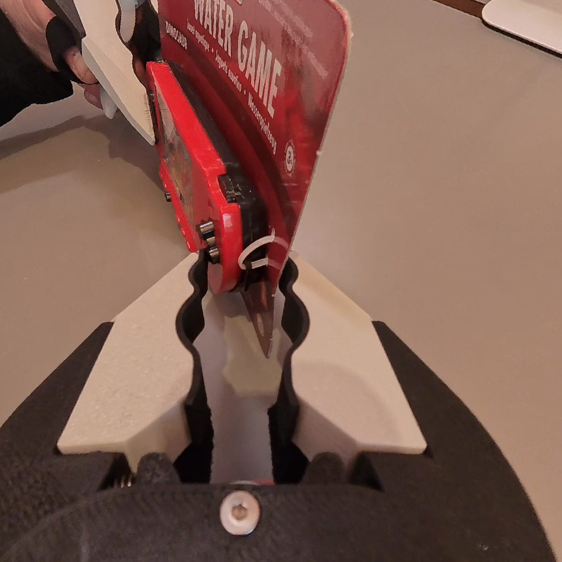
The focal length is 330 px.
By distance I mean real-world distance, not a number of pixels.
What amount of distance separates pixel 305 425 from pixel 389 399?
0.062ft

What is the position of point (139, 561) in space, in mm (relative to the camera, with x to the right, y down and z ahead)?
(-19, 38, 42)

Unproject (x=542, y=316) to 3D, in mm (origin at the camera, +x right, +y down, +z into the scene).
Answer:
(125, 17, 176)

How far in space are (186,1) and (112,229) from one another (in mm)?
152

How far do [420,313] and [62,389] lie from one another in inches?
6.58

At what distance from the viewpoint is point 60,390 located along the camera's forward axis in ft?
0.22

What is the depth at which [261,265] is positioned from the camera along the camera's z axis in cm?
13.5

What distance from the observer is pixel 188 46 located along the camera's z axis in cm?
16.5

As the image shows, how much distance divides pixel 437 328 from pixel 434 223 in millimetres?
67

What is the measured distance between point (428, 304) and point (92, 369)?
0.542 ft

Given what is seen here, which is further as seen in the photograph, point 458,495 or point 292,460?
point 292,460

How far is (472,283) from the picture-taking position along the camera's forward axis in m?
0.19

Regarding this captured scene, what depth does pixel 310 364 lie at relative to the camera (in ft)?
0.27

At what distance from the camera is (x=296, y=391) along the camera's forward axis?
0.07 meters

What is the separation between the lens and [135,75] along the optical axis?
187 mm

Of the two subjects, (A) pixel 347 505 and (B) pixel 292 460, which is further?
(B) pixel 292 460

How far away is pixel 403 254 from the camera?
202mm

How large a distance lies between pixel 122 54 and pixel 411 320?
222 millimetres

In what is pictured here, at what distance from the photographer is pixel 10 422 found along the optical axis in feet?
0.20

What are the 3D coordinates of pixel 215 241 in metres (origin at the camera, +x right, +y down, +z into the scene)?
(-0.028, -0.016, 0.136)
